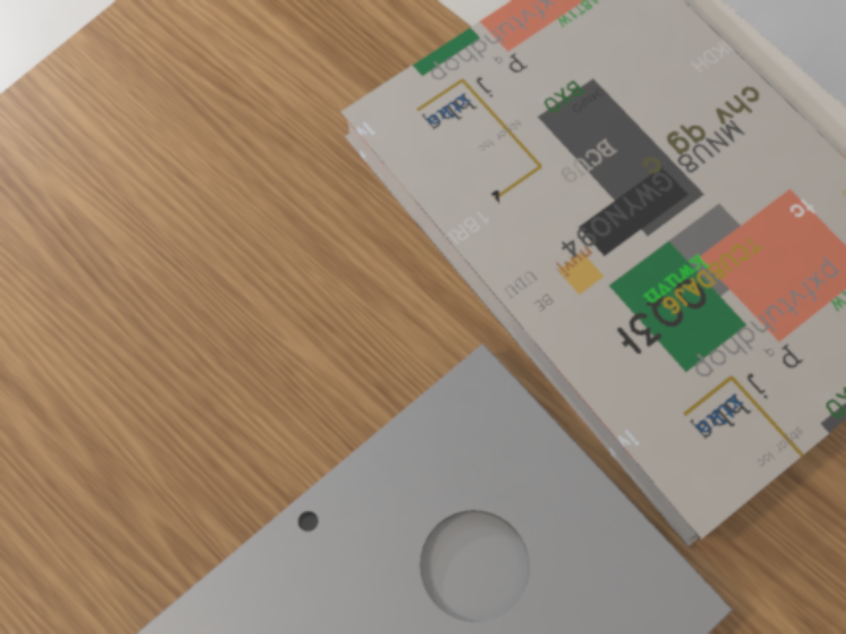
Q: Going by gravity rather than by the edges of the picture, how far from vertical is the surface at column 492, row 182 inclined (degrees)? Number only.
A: 90
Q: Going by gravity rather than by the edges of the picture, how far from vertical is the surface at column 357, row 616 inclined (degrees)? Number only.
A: 90
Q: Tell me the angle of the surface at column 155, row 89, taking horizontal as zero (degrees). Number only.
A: 0
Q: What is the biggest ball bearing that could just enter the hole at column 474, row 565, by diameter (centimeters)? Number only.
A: 4
